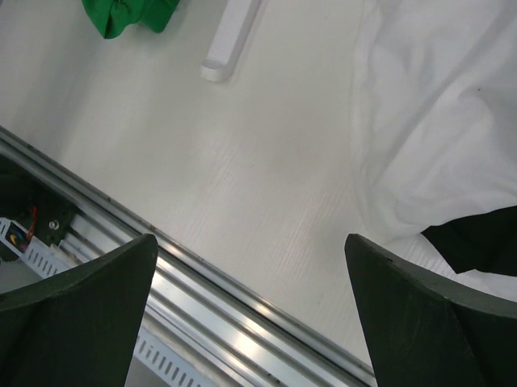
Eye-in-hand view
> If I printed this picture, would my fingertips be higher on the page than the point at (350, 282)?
Yes.
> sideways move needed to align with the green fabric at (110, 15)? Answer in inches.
Close to 6.7 in to the left.
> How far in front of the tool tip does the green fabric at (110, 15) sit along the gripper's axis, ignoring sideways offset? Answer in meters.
0.323 m along the approach axis.
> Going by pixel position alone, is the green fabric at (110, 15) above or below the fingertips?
The green fabric at (110, 15) appears above the fingertips in the shot.
